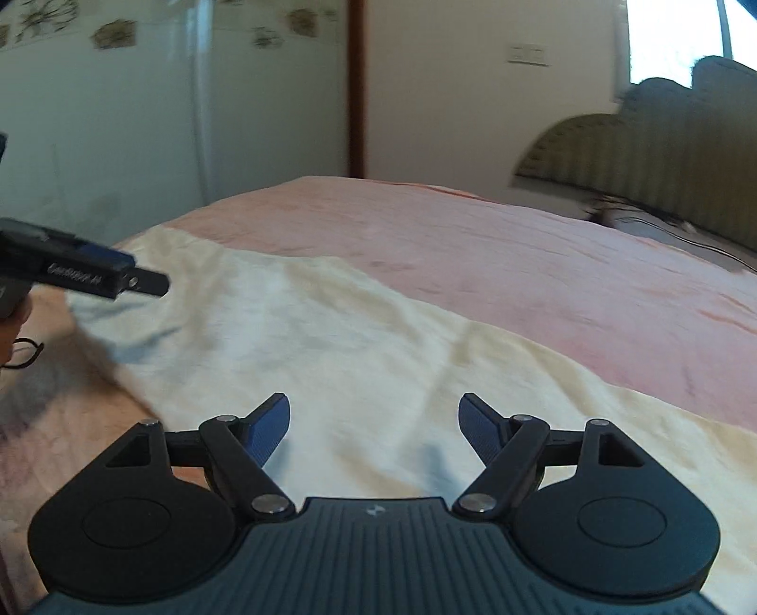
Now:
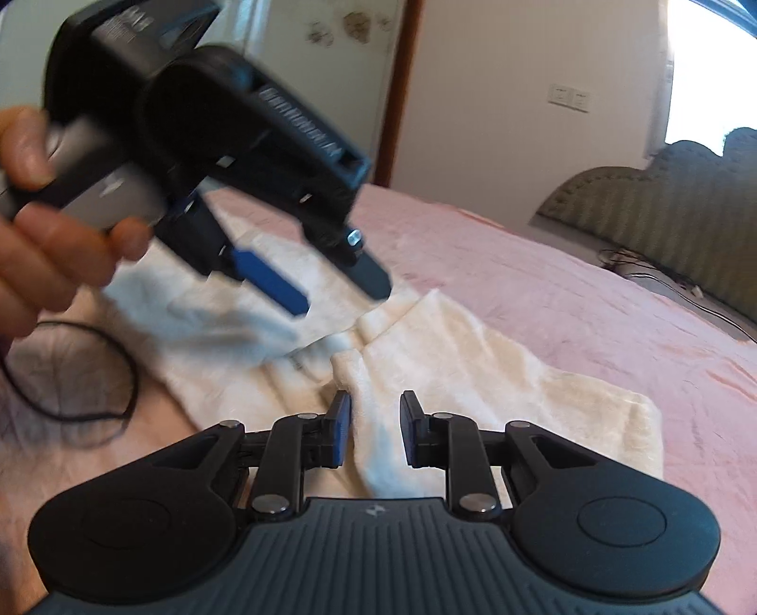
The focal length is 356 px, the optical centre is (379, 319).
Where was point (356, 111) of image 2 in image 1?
[319, 105]
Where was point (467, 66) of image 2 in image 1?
[419, 41]
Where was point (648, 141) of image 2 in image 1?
[614, 84]
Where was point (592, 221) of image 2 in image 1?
[571, 173]
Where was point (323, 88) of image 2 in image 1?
[280, 90]
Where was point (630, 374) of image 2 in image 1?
[611, 327]
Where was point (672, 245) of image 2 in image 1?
[655, 185]
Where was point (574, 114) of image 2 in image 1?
[534, 70]
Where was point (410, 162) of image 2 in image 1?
[381, 145]
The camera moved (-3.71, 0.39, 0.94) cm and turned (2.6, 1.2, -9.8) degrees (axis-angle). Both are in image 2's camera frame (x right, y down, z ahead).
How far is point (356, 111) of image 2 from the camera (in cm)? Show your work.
In image 1: (319, 105)
Lens distortion: too large to triangulate
Estimated depth: about 138.4 cm
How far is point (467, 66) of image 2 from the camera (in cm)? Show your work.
In image 1: (419, 41)
Lens distortion: too large to triangulate
Estimated depth: about 124.7 cm
